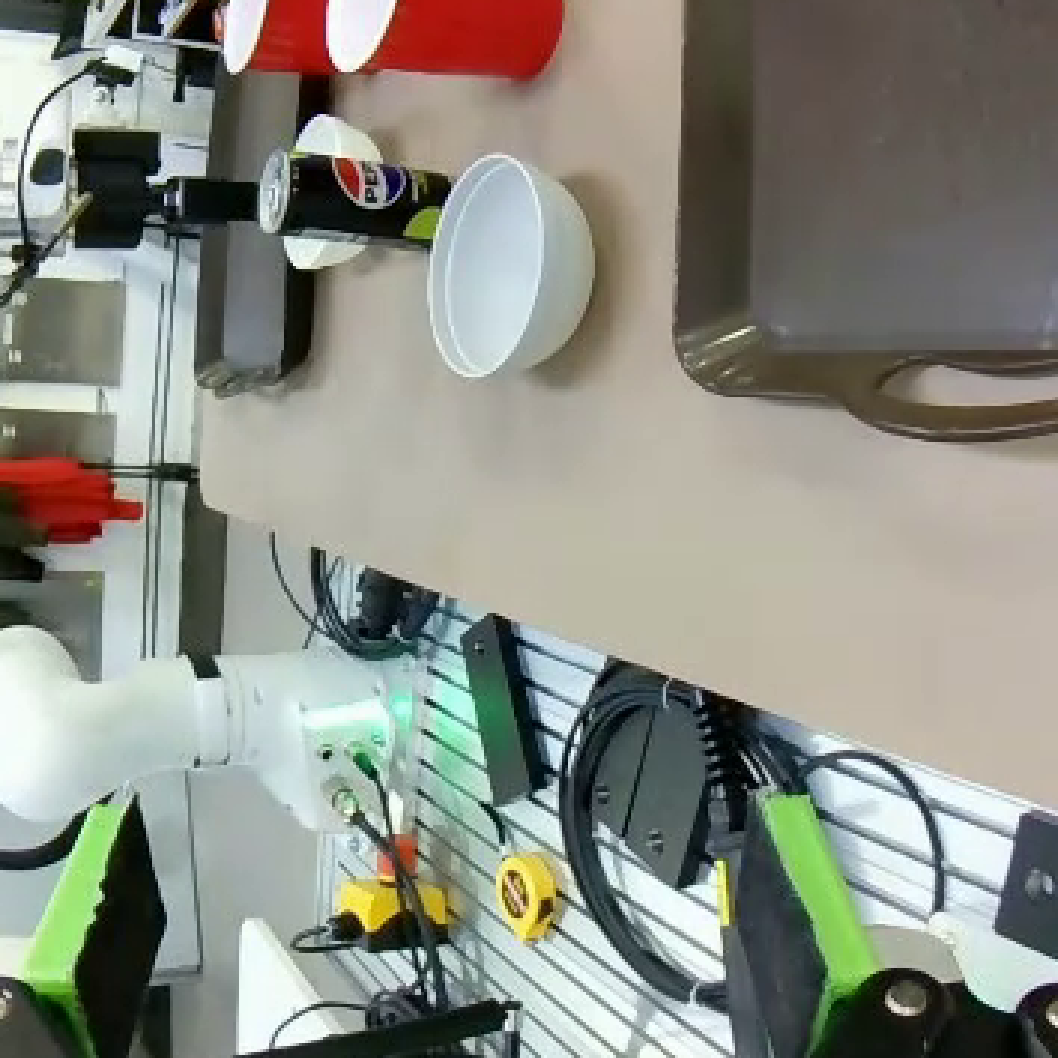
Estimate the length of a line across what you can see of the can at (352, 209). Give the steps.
True span ≈ 4.7 cm
Edge pixels: (349, 239), (358, 162)
Span in the image = √((358 − 349)² + (239 − 162)²) = 78 px
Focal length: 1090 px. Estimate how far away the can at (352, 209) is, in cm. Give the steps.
Distance = focal length × true span ÷ span in the image = 1090 × 4.7 ÷ 78 = 65.7 cm
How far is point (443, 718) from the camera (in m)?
0.96
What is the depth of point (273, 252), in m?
0.91
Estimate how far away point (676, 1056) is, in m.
0.67
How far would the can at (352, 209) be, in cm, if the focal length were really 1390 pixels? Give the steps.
Distance = focal length × true span ÷ span in the image = 1390 × 4.7 ÷ 78 = 83.8 cm
